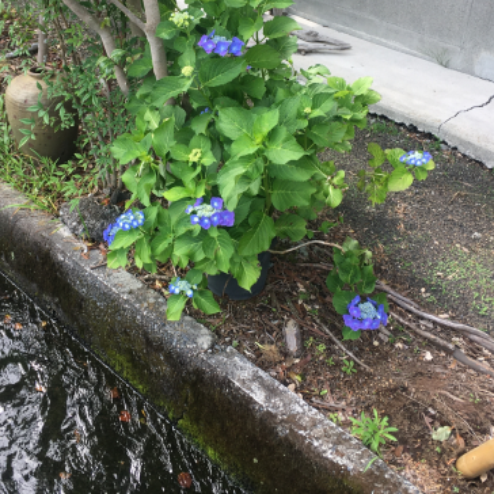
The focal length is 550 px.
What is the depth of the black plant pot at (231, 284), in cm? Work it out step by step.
Endpoints: (209, 288), (270, 262)
Actual size ~ 29.2 cm
Apparent size = sqrt((270 - 209)**2 + (288 - 262)**2) = 66 px
Depth = focal length * actual size / apparent size = 550 * 29.2 / 66 = 243.3 cm
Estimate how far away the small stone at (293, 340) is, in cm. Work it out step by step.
Endpoints: (290, 319), (295, 357)
Actual size ~ 15.9 cm
Apparent size = sqrt((295 - 290)**2 + (357 - 319)**2) = 38 px
Depth = focal length * actual size / apparent size = 550 * 15.9 / 38 = 230.1 cm
